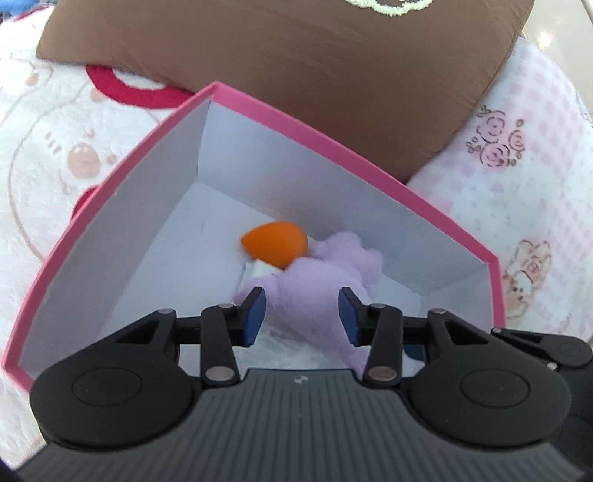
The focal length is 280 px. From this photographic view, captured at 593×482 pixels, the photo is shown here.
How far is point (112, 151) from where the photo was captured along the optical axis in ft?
0.72

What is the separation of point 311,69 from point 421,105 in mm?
120

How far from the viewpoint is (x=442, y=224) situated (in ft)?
0.66

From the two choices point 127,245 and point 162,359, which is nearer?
point 162,359

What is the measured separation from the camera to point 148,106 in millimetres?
262

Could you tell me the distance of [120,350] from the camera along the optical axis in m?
0.06

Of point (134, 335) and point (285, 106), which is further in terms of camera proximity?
point (285, 106)

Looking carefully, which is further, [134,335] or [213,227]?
[213,227]

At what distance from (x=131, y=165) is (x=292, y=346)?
0.17 m

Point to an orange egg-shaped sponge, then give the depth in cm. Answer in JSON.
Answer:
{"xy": [276, 241], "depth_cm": 21.3}

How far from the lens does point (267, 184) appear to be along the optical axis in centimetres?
22.5

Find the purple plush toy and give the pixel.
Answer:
(319, 282)

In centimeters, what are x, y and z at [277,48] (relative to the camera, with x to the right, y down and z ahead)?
(-2.3, -18.4, 23.5)

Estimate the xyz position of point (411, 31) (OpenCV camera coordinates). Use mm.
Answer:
(108, -192, 199)

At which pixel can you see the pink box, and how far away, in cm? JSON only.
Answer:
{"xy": [351, 157], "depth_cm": 18.3}

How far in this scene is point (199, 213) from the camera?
0.23 meters

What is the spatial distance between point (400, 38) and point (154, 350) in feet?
0.97

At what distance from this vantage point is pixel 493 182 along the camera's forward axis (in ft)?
0.82

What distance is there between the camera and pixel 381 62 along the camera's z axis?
227 millimetres

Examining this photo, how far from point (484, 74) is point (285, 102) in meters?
0.23
